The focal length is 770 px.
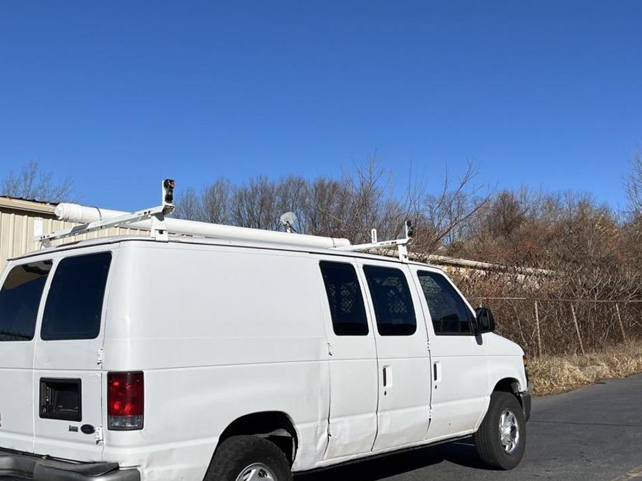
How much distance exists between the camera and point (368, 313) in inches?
246

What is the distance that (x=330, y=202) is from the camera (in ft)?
91.3

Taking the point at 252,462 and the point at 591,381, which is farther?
the point at 591,381

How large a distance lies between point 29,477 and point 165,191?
80.5 inches

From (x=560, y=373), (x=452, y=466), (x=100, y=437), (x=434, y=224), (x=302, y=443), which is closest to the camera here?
(x=100, y=437)

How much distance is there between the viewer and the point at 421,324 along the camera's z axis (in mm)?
6821

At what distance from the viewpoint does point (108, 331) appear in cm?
455

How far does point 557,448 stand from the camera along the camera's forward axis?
353 inches

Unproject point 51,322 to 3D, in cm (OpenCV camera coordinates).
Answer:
(-182, 55, 507)

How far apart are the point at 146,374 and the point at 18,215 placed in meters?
7.04

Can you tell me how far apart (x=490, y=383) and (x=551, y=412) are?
16.4 ft

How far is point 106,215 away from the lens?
5.93m

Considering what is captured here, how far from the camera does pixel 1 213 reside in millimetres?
10441

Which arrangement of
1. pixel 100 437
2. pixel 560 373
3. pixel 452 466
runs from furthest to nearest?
1. pixel 560 373
2. pixel 452 466
3. pixel 100 437

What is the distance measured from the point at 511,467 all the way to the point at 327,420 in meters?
2.95

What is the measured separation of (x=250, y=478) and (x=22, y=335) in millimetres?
1881

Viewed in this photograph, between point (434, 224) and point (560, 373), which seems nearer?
point (560, 373)

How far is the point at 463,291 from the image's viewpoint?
15343 mm

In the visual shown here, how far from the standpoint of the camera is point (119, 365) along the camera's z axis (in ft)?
14.6

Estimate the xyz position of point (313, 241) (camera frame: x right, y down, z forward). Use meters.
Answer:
(-0.07, 0.01, 6.63)

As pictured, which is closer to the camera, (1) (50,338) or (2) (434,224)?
(1) (50,338)

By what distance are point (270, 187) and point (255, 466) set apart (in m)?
35.5

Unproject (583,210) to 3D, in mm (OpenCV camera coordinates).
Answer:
(10507, -1194, 31949)
